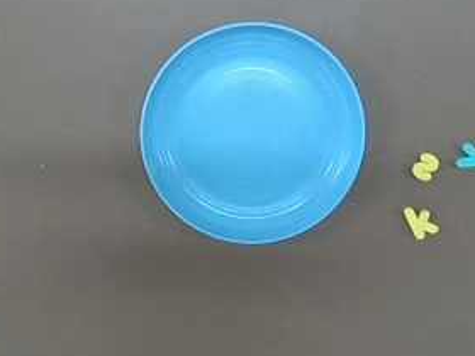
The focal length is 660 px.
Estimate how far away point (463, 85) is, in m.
0.59
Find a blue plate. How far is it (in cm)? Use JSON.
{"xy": [251, 121], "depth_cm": 59.5}
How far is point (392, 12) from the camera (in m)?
0.58
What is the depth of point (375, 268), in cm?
62.2
